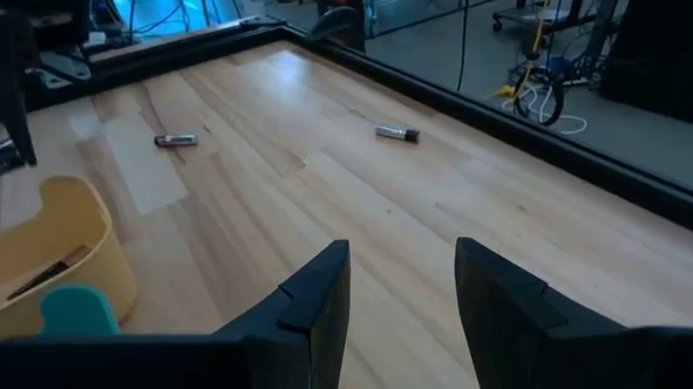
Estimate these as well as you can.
What's the range from the camera to the surface at [68, 148], in centimeters? -> about 41 cm
How far into the scene is the surface at [440, 202], counting from the camera, in centimeters? -> about 29 cm
Give me the range from the camera to the surface at [521, 40]. Give it in centimeters. -> about 265 cm
Compare the surface at [641, 163] with the surface at [536, 170]: which one is closer to the camera? -> the surface at [536, 170]
Check whether the distance from the camera to the surface at [66, 107] is below 40 cm. Answer yes or no. -> no
Please estimate how far the surface at [68, 148] lies from the surface at [641, 163]. Give it in centimeters. -> about 190 cm
Does the surface at [495, 72] fall at a range of less than 450 cm from the camera? Answer yes or no. -> yes
